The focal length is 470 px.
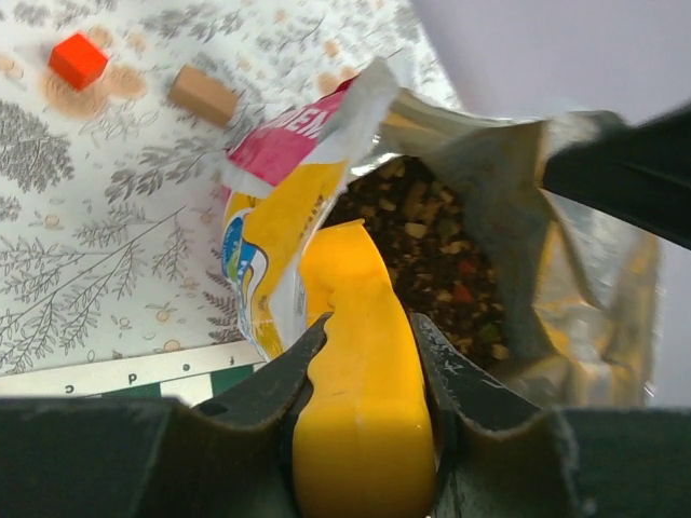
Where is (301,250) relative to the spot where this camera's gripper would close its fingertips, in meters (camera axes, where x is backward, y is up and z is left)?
(-0.026, 0.023, 0.025)

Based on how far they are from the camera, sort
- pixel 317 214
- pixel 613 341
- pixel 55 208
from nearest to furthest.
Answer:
1. pixel 317 214
2. pixel 613 341
3. pixel 55 208

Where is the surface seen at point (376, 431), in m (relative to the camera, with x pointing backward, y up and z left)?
(-0.070, -0.026, -0.005)

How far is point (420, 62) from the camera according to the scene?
25.92 inches

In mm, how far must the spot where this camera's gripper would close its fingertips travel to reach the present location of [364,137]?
65

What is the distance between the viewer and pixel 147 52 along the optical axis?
0.404 m

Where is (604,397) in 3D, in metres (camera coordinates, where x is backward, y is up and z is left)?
(-0.228, -0.072, -0.134)

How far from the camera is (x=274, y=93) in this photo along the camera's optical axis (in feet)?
1.571

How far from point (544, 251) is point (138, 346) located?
0.923ft

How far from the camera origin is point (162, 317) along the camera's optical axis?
1.171 ft

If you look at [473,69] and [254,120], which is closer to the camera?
[254,120]

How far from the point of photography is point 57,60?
34.4 centimetres

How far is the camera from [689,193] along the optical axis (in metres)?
0.189

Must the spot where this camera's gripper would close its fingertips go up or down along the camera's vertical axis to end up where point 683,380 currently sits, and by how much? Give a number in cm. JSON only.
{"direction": "down", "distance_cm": 17.9}

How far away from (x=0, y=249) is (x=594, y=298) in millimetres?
358

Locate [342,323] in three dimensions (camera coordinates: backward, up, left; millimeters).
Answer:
(-121, -17, 0)

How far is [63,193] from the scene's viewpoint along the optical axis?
1.109ft

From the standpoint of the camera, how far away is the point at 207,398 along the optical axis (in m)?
0.081

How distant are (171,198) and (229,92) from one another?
0.108 metres

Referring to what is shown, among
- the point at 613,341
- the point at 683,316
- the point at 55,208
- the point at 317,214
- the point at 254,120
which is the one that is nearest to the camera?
the point at 317,214

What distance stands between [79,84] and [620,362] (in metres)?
0.403

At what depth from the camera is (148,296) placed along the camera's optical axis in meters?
0.354

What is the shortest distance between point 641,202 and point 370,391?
18.5 cm

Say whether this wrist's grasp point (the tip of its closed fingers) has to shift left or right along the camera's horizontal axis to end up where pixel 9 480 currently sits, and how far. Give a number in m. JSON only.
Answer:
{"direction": "left", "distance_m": 0.034}

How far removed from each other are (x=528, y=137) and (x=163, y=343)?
0.287m

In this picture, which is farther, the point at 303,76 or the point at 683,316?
the point at 683,316

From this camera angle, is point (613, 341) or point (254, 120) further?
point (254, 120)
